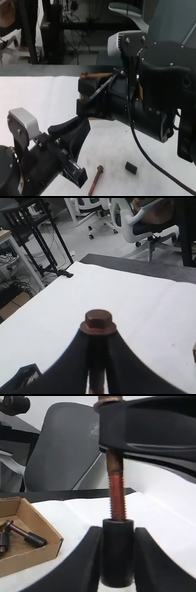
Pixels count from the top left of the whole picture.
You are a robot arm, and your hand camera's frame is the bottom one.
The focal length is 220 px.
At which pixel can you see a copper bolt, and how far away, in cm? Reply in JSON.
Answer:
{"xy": [115, 492], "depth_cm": 11.7}

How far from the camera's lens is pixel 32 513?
0.453m

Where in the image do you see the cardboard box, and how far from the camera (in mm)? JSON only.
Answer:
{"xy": [27, 514], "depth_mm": 464}

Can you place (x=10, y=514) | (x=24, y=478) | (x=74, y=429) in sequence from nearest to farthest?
(x=10, y=514), (x=74, y=429), (x=24, y=478)

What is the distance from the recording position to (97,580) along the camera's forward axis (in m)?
0.107

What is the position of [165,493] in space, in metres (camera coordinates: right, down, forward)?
(0.254, -0.001, 0.800)

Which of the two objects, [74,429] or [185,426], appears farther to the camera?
[74,429]

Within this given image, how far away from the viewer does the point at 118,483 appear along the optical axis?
11.8 centimetres

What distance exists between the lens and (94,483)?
1.092 meters

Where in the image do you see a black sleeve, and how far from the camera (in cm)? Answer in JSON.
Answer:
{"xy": [118, 558], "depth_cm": 10.9}

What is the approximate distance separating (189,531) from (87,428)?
0.613m

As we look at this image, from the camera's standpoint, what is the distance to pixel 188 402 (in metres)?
0.103

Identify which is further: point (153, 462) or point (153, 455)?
point (153, 462)

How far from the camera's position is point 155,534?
1.925 feet

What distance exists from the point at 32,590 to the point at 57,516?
473 mm

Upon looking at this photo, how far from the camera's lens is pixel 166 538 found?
1.902ft

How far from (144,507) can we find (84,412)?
55.9 cm

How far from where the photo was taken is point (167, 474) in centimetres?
79.1

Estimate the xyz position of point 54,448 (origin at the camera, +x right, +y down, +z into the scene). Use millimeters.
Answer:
(-216, -225, 1093)

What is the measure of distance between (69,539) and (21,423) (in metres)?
1.265
